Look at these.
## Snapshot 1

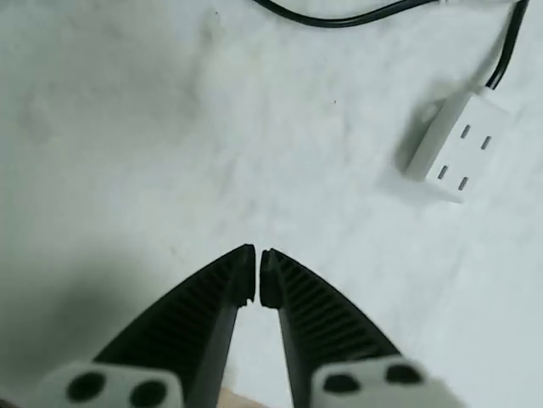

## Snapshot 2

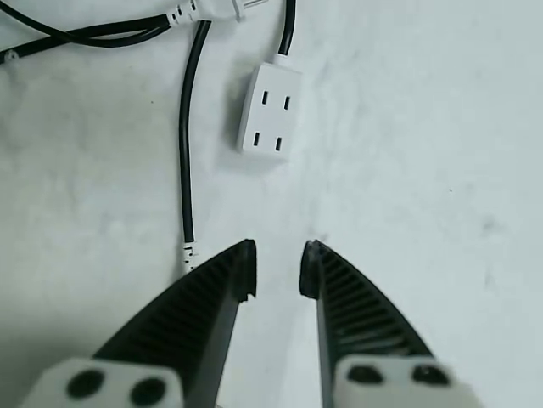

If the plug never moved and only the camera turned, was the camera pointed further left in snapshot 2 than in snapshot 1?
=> No.
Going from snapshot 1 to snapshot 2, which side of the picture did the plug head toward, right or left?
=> Left.
